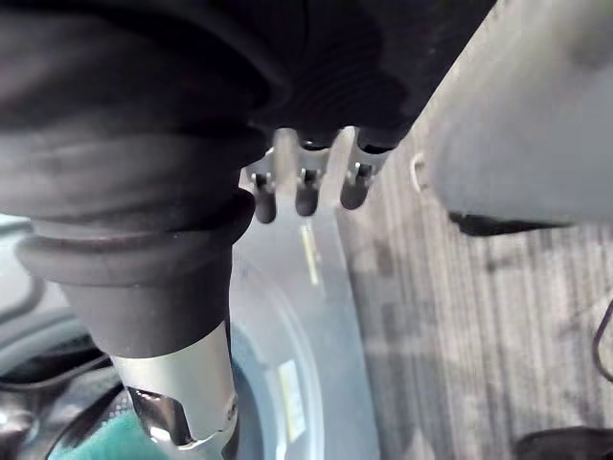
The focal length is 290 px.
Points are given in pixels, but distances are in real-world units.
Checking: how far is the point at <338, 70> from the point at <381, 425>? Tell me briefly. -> Approximately 26.1 inches.
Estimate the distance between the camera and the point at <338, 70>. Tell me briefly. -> It's 2.5 inches away.
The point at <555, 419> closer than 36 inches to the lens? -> yep
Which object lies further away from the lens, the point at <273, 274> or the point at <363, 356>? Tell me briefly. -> The point at <363, 356> lies farther out.
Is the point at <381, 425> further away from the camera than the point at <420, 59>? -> yep
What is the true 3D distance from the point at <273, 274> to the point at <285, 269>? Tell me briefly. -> Around 1.1 inches, point to point.
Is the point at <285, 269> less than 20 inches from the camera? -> yep
